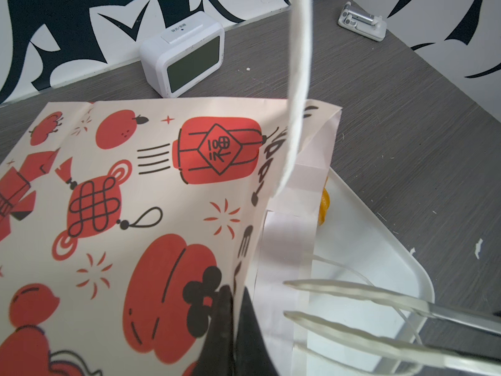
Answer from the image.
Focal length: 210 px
Input: From the camera's point of view, is the white clock or the paper bag farther away?
(A) the paper bag
(B) the white clock
Output: (B) the white clock
Input: How long is the white clock at its longest point?
(A) 25.3 cm
(B) 45.4 cm
(C) 81.4 cm
(D) 14.1 cm
Output: (D) 14.1 cm
